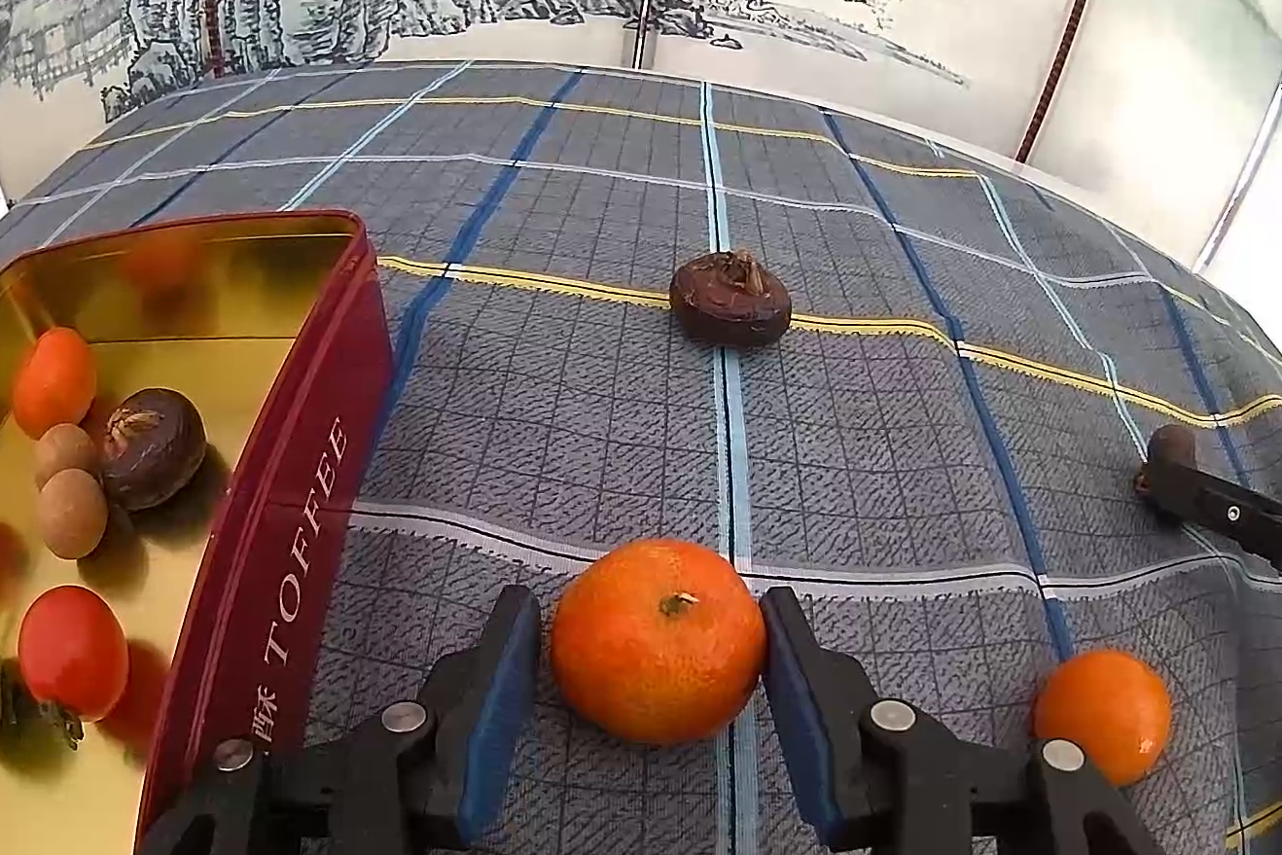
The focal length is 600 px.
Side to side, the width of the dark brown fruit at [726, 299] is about 4.0 cm.
